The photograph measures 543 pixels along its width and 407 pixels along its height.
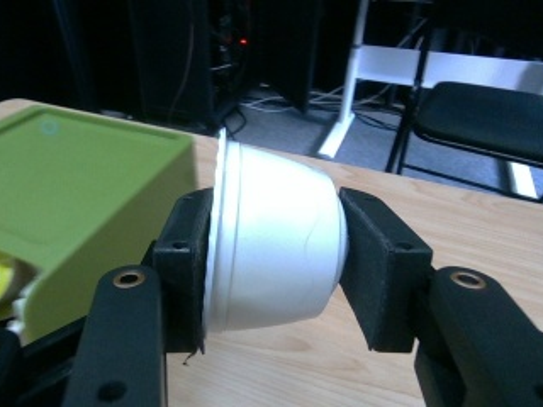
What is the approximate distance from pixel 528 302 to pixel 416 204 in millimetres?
130

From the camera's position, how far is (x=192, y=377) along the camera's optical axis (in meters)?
0.236

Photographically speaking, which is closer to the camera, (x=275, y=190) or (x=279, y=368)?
(x=275, y=190)

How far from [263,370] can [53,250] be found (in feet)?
0.523

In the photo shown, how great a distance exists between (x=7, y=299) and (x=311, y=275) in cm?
21.4

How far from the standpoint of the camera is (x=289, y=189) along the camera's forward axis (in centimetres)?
8.6

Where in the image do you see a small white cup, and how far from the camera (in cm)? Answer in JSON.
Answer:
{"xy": [270, 243], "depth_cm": 8.0}

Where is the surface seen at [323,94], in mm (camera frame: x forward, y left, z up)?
(2188, -297, 640)

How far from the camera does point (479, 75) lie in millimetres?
1410

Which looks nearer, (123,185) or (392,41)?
(123,185)

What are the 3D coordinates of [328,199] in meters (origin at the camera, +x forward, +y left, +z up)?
(0.089, -0.013, 0.001)

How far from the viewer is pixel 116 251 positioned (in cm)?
17.2

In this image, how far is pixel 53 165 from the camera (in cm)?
20.2

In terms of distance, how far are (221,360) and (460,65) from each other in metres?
1.507

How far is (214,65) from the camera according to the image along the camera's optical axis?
1.814 metres

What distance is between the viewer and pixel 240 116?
2.019 meters

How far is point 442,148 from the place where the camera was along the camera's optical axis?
176.8 centimetres

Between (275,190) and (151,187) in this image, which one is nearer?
(275,190)
